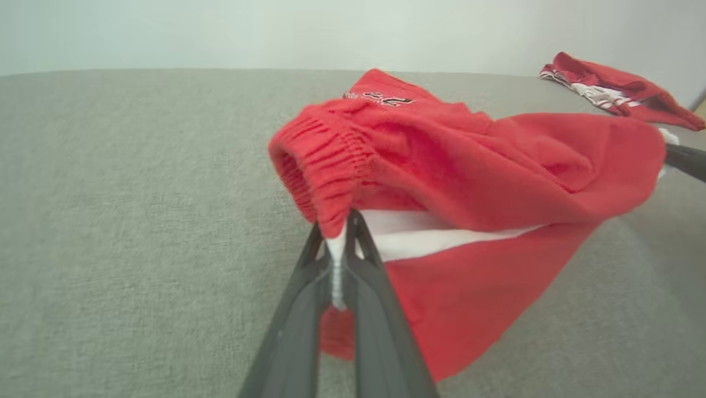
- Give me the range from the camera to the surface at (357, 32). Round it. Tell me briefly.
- Depth: 22in.
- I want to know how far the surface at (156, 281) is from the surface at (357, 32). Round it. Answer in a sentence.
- They're about 22in apart.
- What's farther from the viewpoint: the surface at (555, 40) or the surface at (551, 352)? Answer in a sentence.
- The surface at (555, 40), it's more distant.
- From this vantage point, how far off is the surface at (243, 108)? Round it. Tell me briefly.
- Close to 11in.
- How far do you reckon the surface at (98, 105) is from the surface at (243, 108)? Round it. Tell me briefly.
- Looks like 5in.
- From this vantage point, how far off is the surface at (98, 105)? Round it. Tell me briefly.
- 10in from the camera.
